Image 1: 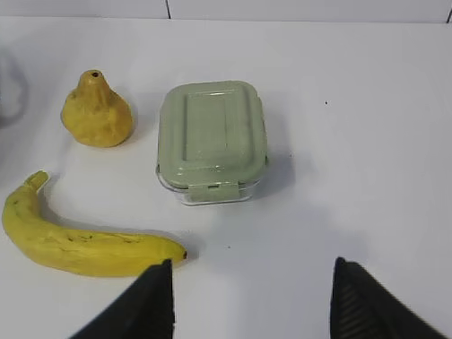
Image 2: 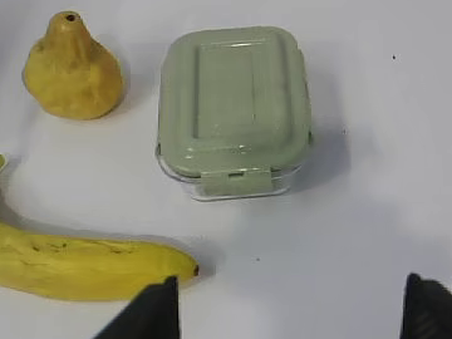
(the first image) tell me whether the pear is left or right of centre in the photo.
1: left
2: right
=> 1: left
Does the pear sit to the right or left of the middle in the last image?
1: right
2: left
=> 2: left
